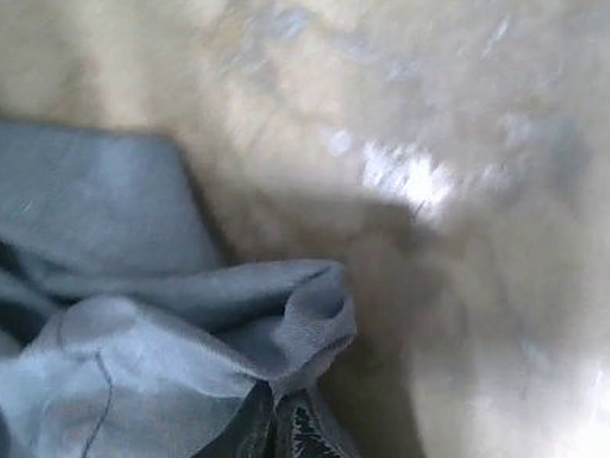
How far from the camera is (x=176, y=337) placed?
5.37 inches

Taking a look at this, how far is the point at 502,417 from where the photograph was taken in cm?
13.7

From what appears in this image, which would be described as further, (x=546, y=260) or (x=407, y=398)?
(x=407, y=398)

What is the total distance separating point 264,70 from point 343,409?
0.09m

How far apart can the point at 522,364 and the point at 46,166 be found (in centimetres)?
13.5

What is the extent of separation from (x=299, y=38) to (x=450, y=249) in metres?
0.05

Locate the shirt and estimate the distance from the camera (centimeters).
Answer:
[41, 318], 16.7 centimeters

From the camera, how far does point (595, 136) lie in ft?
0.35

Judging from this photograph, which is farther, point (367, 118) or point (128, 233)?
point (128, 233)

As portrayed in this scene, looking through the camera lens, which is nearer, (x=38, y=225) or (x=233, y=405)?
(x=233, y=405)

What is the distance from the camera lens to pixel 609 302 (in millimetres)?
115

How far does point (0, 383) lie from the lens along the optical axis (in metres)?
0.16

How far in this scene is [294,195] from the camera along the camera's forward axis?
14.5 centimetres

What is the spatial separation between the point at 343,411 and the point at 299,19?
0.326 ft

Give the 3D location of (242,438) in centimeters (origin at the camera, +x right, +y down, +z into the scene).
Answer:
(-1.1, 3.5, 10.1)

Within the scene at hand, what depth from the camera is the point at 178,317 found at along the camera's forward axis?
14.5cm

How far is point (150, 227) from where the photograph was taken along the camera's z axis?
0.517ft

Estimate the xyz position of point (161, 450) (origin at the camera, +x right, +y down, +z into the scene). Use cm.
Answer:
(-3.4, 5.2, 14.0)
